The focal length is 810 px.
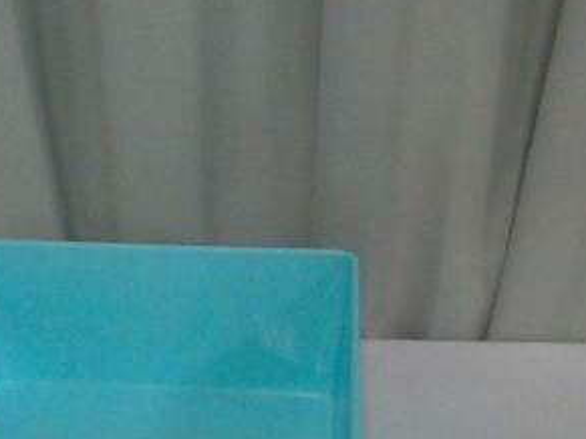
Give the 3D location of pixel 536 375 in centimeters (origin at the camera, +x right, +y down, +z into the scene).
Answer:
(16.4, 10.5, 53.2)

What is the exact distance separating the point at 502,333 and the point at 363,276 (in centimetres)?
11.2

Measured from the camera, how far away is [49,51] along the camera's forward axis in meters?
0.470

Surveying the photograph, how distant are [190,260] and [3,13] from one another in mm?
168

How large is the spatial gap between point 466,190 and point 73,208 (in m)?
0.250

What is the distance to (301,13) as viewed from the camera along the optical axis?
461mm

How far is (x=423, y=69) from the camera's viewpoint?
46.6cm

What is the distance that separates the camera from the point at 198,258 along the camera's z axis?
469 mm

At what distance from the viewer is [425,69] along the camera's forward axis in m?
0.466

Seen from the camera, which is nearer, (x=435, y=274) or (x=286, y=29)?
(x=286, y=29)

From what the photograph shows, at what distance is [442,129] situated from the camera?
0.485 meters

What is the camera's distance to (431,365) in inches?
21.32

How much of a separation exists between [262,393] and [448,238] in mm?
156

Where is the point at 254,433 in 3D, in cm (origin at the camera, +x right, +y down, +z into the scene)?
(-2.3, 12.8, 47.0)

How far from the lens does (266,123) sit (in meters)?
0.493

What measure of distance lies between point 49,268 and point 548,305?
33.0cm

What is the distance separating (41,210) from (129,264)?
75mm

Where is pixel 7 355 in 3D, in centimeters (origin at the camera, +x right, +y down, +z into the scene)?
(-18.3, 8.7, 50.7)

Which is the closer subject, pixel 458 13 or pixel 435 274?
pixel 458 13

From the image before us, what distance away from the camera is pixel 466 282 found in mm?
543
